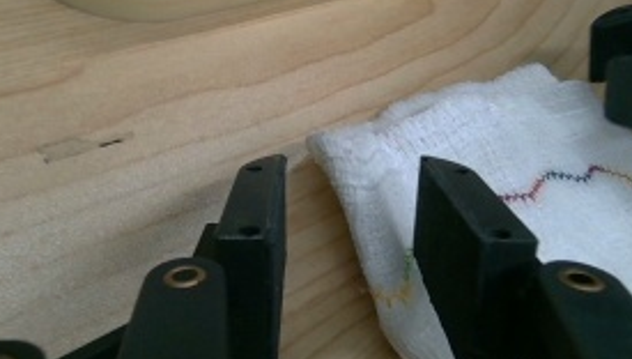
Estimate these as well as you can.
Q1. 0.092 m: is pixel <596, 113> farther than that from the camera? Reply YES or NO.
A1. YES

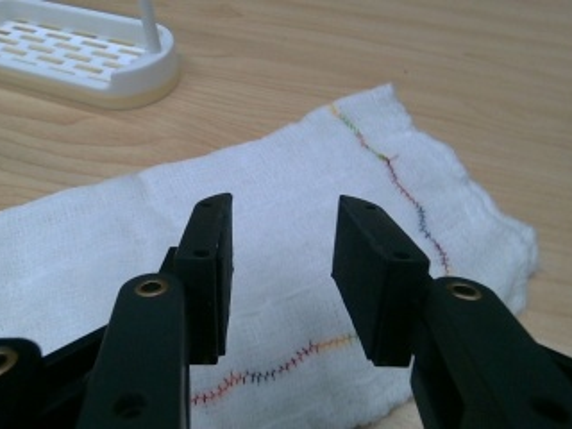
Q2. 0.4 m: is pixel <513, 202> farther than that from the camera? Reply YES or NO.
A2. NO

